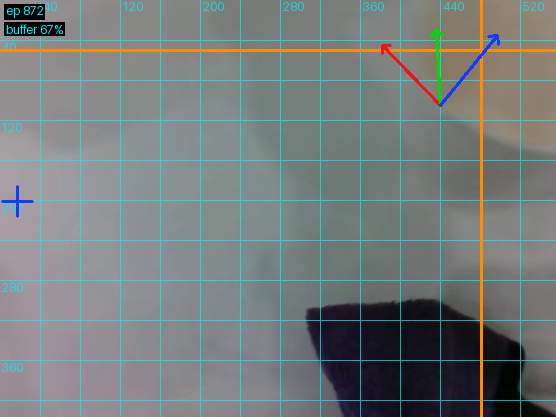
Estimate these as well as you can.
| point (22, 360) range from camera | 27 centimetres |
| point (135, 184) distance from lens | 28 centimetres |
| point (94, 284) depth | 28 centimetres |
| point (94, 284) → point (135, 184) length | 6 centimetres |
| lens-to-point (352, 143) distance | 27 centimetres |
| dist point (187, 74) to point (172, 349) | 15 centimetres |
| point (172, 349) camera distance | 27 centimetres |
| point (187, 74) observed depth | 30 centimetres |
